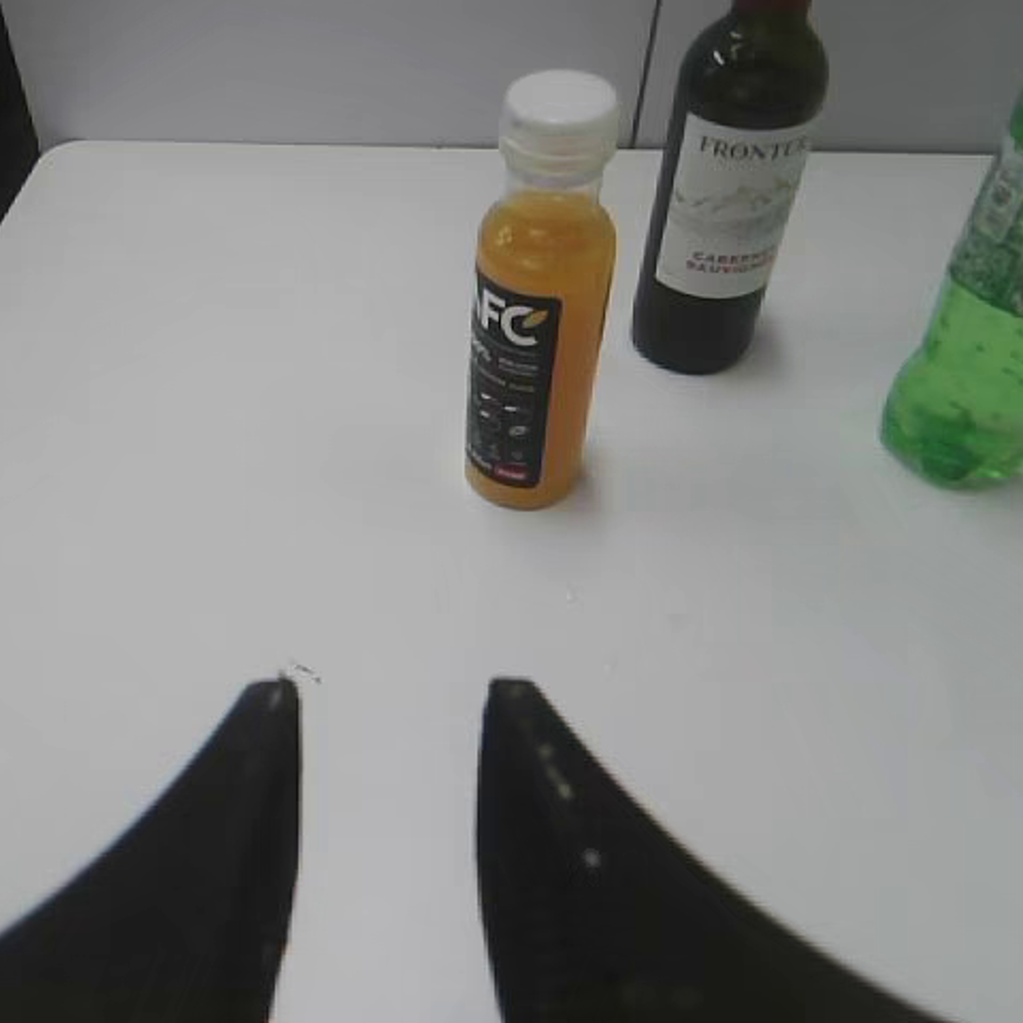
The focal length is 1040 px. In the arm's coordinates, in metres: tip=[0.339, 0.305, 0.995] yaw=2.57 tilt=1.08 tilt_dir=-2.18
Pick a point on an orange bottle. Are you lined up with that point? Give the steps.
Orange bottle: pixel (542, 299)
Going straight down, the gripper lands: below the image
Error right in the image ≈ 0.069 m
Error up in the image ≈ 0.249 m
Image right, in the arm's axes = (cos(yaw), sin(yaw)) = (cos(2.57), sin(2.57)) = (-0.841, 0.541)
Image up, in the arm's axes = (-sin(yaw), cos(yaw)) = (-0.541, -0.841)
Move = error right × image right + error up × image up = 0.069 × (-0.841, 0.541) + 0.249 × (-0.541, -0.841) = (-0.193, -0.172) m
New position = tip + move = (0.339, 0.305) + (-0.193, -0.172) = (0.146, 0.133) m
Distance to move = √((-0.193)² + (-0.172)²) = 0.259 m
Lined up (within 0.02 m)? 0.259 ≥ 0.02, so no
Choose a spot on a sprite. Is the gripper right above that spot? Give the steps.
Sprite: pixel (975, 320)
Going straight down, the gripper lands: below the image
Error right in the image ≈ 0.247 m
Error up in the image ≈ 0.269 m
Image right, in the arm's axes = (cos(yaw), sin(yaw)) = (cos(2.57), sin(2.57)) = (-0.841, 0.541)
Image up, in the arm's axes = (-sin(yaw), cos(yaw)) = (-0.541, -0.841)
Move = error right × image right + error up × image up = 0.247 × (-0.841, 0.541) + 0.269 × (-0.541, -0.841) = (-0.353, -0.093) m
New position = tip + move = (0.339, 0.305) + (-0.353, -0.093) = (-0.014, 0.212) m
Distance to move = √((-0.353)² + (-0.093)²) = 0.365 m
Lined up (within 0.02 m)? 0.365 ≥ 0.02, so no
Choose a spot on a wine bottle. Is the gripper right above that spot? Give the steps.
Wine bottle: pixel (727, 184)
Going straight down, the gripper lands: below the image
Error right in the image ≈ 0.160 m
Error up in the image ≈ 0.342 m
Image right, in the arm's axes = (cos(yaw), sin(yaw)) = (cos(2.57), sin(2.57)) = (-0.841, 0.541)
Image up, in the arm's axes = (-sin(yaw), cos(yaw)) = (-0.541, -0.841)
Move = error right × image right + error up × image up = 0.160 × (-0.841, 0.541) + 0.342 × (-0.541, -0.841) = (-0.320, -0.201) m
New position = tip + move = (0.339, 0.305) + (-0.320, -0.201) = (0.019, 0.104) m
Distance to move = √((-0.320)² + (-0.201)²) = 0.378 m
Lined up (within 0.02 m)? 0.378 ≥ 0.02, so no
